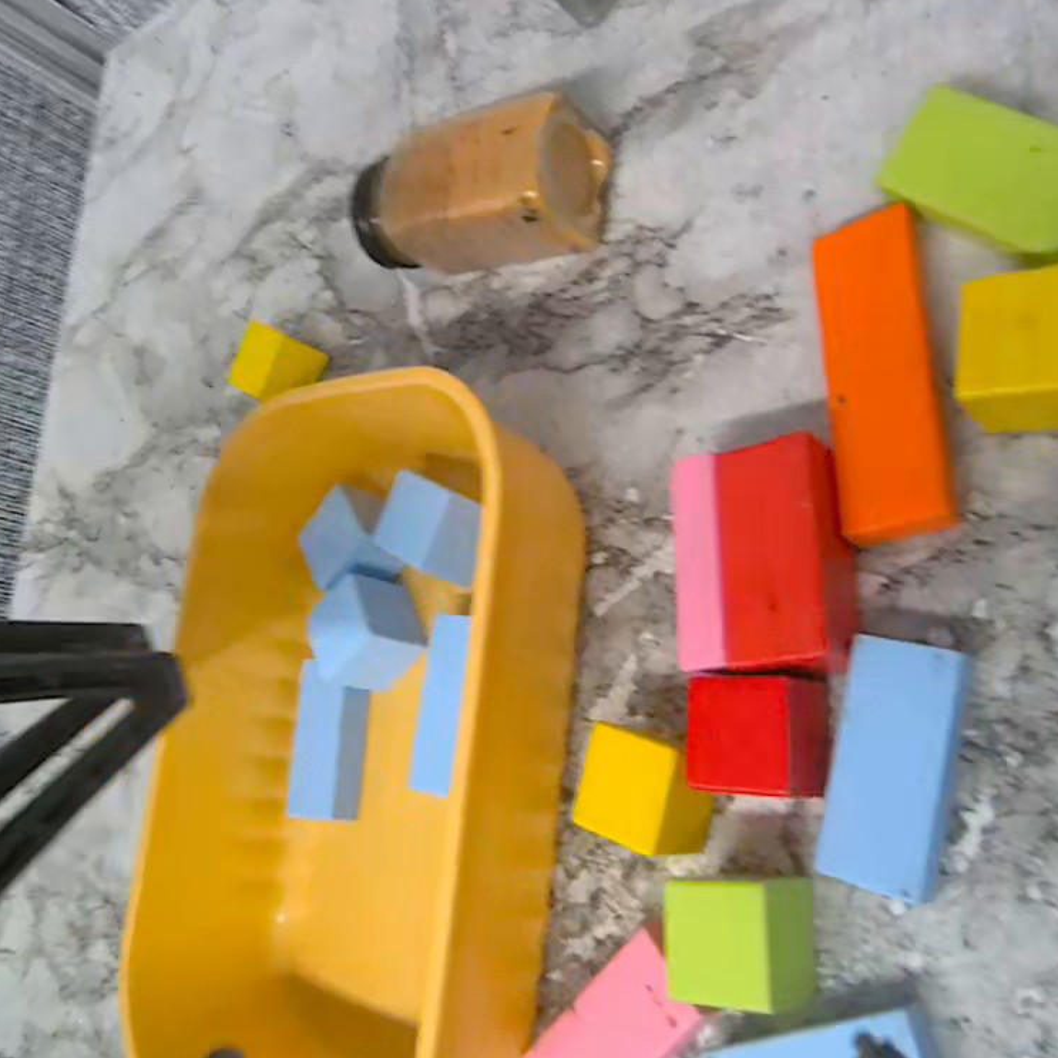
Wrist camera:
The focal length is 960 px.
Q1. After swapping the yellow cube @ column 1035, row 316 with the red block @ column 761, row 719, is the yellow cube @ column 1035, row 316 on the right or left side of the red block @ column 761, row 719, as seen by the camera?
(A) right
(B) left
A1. B

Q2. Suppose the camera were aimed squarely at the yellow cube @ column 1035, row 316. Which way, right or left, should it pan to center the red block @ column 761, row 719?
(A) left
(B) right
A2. A

